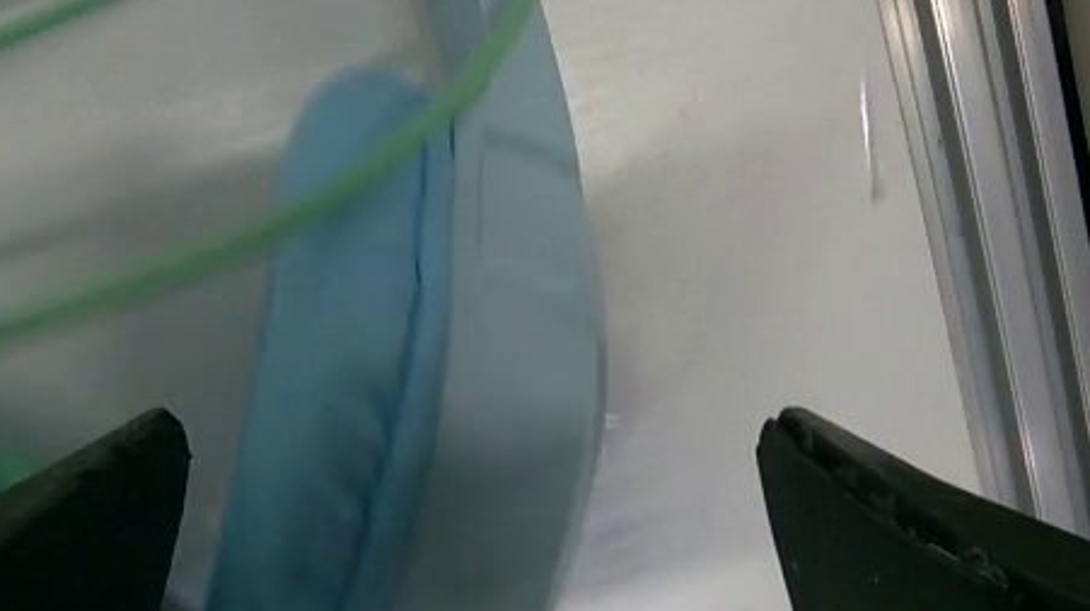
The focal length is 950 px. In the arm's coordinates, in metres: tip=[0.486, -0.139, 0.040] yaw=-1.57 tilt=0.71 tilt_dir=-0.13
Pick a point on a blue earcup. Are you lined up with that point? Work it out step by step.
Blue earcup: pixel (346, 377)
Going straight down, the gripper lands at: (448, 360)
Error right in the picture ~ -0.019 m
Error up in the picture ~ 0.012 m
Picture right, in the arm's axes = (cos(yaw), sin(yaw)) = (cos(-1.57), sin(-1.57)) = (0.001, -1.000)
Picture up, in the arm's axes = (-sin(yaw), cos(yaw)) = (1.000, 0.001)
Move = error right * picture right + error up * picture up = -0.019 * (0.001, -1.000) + 0.012 * (1.000, 0.001) = (0.012, 0.019) m
Target = tip + move = (0.486, -0.139) + (0.012, 0.019) = (0.498, -0.120) m
Length of the move = sqrt(0.012**2 + 0.019**2) = 0.022 m
Lined up (within 0.02 m)? 0.022 >= 0.02, so no
